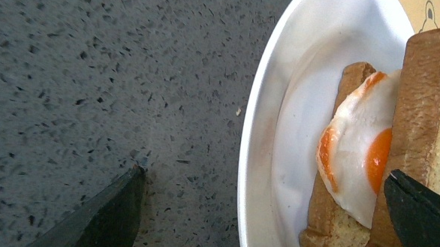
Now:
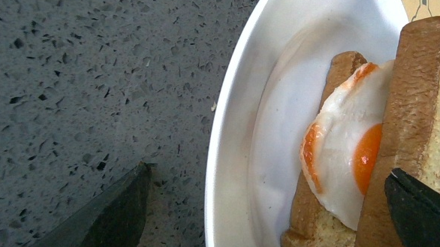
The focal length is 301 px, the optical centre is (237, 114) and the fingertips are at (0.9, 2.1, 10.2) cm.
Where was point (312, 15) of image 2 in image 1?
[325, 30]
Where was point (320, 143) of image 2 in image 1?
[334, 145]
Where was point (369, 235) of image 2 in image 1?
[383, 228]
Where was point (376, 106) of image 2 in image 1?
[386, 111]
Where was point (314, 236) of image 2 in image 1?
[331, 233]
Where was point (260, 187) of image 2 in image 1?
[280, 187]
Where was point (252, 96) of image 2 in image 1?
[273, 103]
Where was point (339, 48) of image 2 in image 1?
[350, 59]
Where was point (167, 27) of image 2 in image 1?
[198, 41]
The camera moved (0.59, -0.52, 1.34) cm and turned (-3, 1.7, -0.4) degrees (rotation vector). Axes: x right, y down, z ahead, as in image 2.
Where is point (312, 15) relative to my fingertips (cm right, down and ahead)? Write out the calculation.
In image 1: (325, 30)
Lens distortion: small
Without the rotation = (325, 30) rotated by (3, -1.7, 0.4) degrees = (317, 14)
Disparity in x = 317 - 312 = 5 px, too small to triangulate
Depth by eye ~ 12.6 cm
Right of the camera = (x - centre x) * depth / focal length = (312 - 237) * 12.6 / 301 = 3.1 cm
Down from the camera = (y - centre y) * depth / focal length = (15 - 114) * 12.6 / 301 = -4.1 cm
Offset = (right, down, depth) - fingertips = (3.1, -4.1, 12.6) - (0.9, 2.1, 10.2) = (2.2, -6.2, 2.4) cm
Between the fingers? no
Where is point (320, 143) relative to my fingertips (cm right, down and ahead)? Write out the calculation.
In image 1: (334, 145)
Lens distortion: small
Without the rotation = (334, 145) rotated by (3, -1.7, 0.4) degrees = (324, 130)
Disparity in y = 130 - 143 = -13 px
Pixels from centre = 130 - 114 = 16 px
Depth = (focal length * move down - pixels from centre * move ahead) / disparity = (301 * (-0.52) - 16 * 1.34) / (-13) = (-156.52 - 21.44) / (-13) = -177.96 / (-13) = 13.7 cm
Right of the camera = (x - centre x) * depth / focal length = (320 - 237) * 13.7 / 301 = 3.8 cm
Down from the camera = (y - centre y) * depth / focal length = (143 - 114) * 13.7 / 301 = 1.3 cm
Offset = (right, down, depth) - fingertips = (3.8, 1.3, 13.7) - (0.9, 2.1, 10.2) = (2.9, -0.8, 3.5) cm
Between the fingers? no
